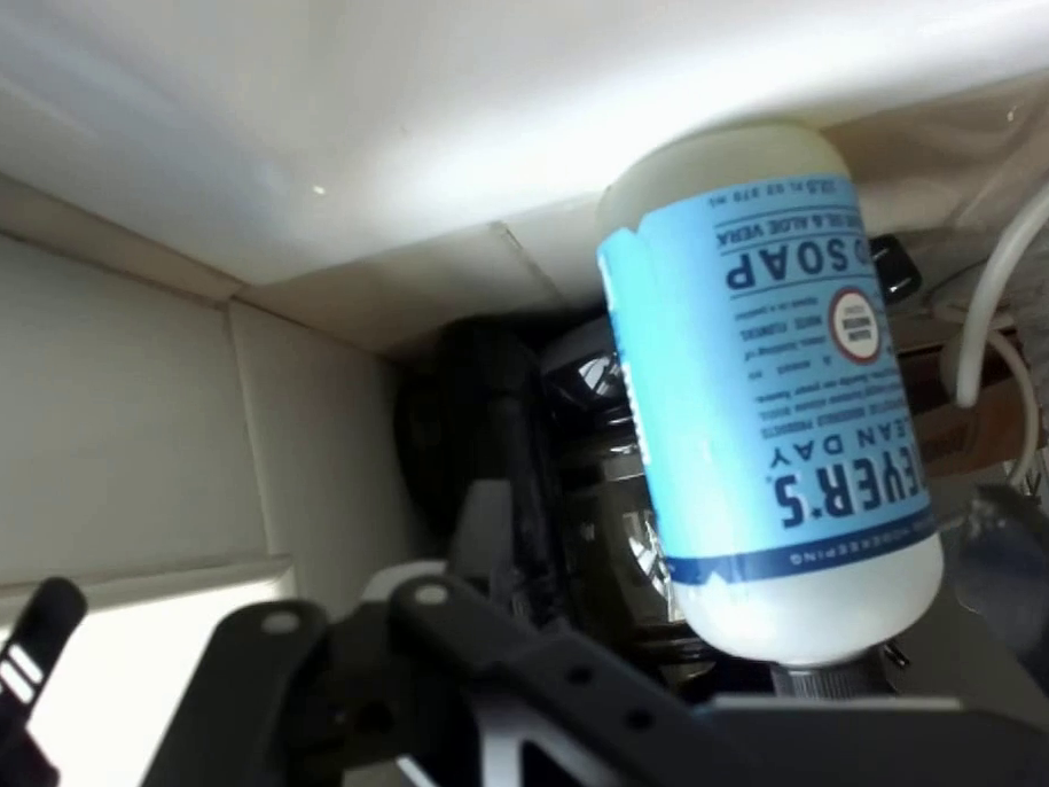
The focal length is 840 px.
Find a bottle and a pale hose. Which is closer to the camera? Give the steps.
Bottle: pixel (765, 379), depth: about 18.5 cm
Pale hose: pixel (1047, 208), depth: about 28.3 cm
Compare the depths: 18.5 < 28.3
Closer: bottle
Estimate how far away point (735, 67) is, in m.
0.178
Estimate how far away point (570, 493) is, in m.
0.322
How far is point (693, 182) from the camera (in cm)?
19.2
